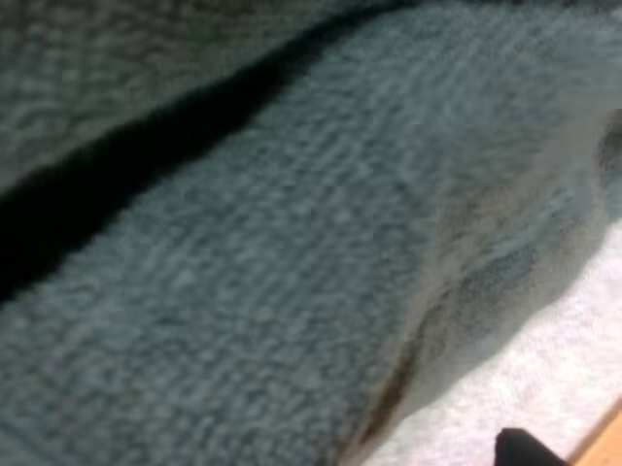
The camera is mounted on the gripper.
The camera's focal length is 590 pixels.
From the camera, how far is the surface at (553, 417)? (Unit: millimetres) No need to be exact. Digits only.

194

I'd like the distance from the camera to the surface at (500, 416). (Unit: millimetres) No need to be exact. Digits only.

177

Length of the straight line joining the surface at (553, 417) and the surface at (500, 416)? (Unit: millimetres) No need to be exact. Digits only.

29

